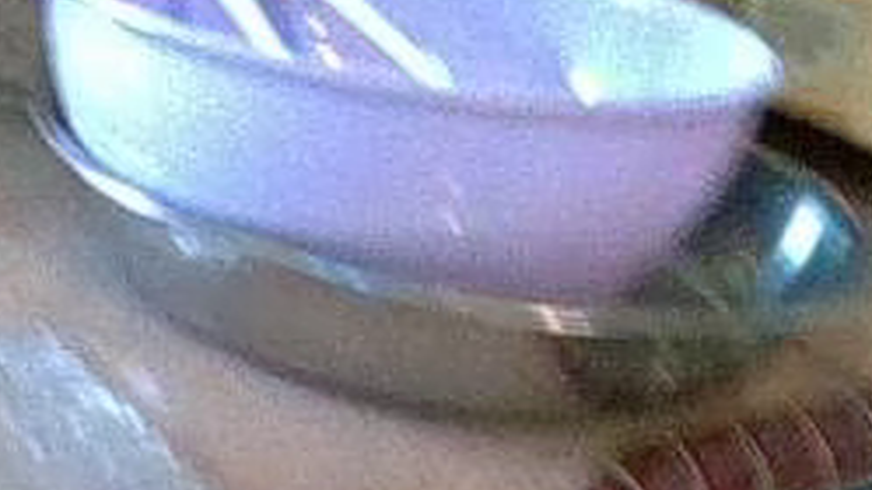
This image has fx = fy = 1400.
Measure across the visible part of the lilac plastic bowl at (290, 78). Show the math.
Real span ≈ 12.8 cm
Edge pixels: (48, 30), (735, 167)
Span in pixels = √((735 − 48)² + (167 − 30)²) = 701 px
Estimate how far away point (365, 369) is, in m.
0.254
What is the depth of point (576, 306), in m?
0.253
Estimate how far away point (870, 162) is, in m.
0.452
